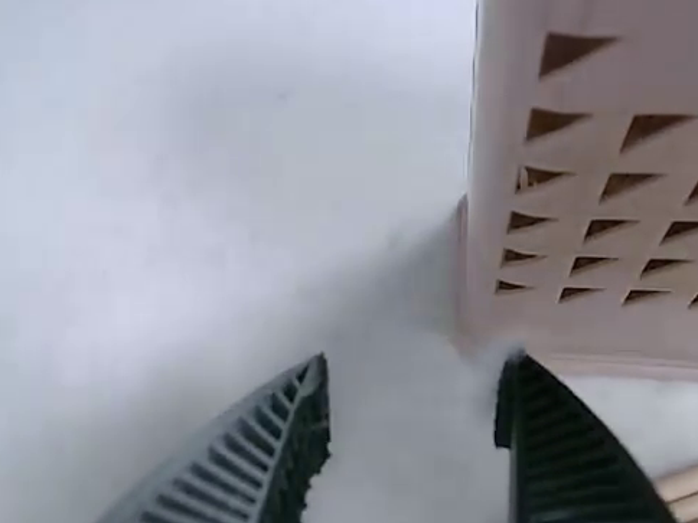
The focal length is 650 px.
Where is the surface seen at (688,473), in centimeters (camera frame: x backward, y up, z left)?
(-17.9, -5.8, -9.3)

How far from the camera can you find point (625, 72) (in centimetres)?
9.2

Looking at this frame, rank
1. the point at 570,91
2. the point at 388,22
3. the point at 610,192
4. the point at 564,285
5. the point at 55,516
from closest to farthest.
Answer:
the point at 570,91 → the point at 610,192 → the point at 564,285 → the point at 55,516 → the point at 388,22

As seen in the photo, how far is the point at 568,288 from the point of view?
157mm

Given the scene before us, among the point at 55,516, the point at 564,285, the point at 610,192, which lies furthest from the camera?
the point at 55,516

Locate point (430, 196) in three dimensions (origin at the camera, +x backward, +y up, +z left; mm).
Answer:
(-237, 24, -30)

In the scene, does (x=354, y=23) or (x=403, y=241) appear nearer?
(x=403, y=241)

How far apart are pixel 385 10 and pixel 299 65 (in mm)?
48

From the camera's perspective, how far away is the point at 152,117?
0.898 feet

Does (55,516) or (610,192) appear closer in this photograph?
(610,192)

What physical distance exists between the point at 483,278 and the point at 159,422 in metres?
0.113

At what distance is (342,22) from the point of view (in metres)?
0.290

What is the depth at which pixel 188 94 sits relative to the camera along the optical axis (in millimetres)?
278

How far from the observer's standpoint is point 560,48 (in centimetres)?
9.2

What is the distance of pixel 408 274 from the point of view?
0.727 ft

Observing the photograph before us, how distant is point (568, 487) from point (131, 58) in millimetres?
272

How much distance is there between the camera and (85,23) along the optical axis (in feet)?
1.016

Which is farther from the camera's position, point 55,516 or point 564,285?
point 55,516

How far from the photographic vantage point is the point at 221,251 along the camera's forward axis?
236mm

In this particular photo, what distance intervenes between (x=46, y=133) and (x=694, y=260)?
24.9cm

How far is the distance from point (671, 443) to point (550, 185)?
0.350 ft

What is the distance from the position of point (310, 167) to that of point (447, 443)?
115 mm

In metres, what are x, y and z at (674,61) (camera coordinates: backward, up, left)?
(-0.089, 0.028, -0.045)
